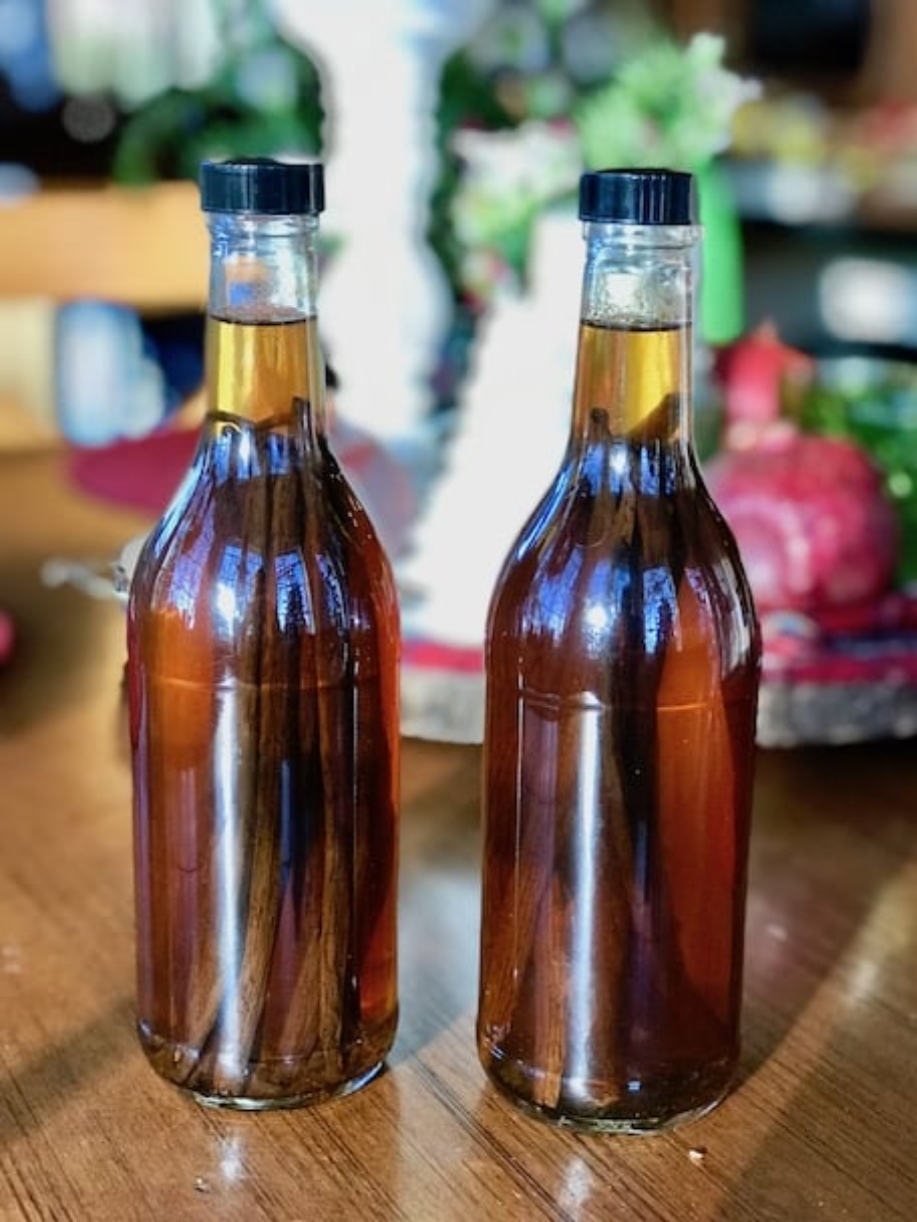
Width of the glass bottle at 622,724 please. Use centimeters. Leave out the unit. 6.5
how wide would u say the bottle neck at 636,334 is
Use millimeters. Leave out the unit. 27
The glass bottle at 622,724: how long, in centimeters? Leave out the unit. 23.9
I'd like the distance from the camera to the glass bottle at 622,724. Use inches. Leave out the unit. 24.0
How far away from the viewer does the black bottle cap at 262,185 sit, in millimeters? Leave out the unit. 577
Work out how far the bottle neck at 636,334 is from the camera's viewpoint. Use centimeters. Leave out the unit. 59.4
